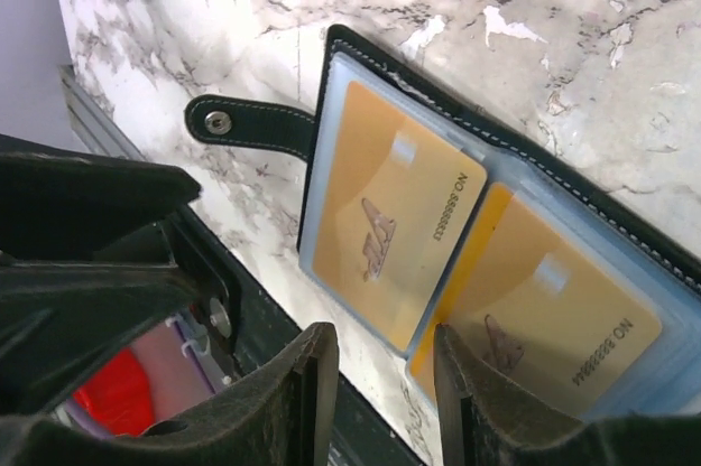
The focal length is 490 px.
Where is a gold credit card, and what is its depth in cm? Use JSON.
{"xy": [547, 319], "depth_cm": 12.7}
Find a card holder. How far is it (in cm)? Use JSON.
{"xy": [416, 139], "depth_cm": 14.0}
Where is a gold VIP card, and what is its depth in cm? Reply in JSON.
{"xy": [406, 184], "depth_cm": 14.9}
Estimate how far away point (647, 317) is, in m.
0.107
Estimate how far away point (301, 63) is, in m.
0.195
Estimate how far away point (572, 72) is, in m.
0.116
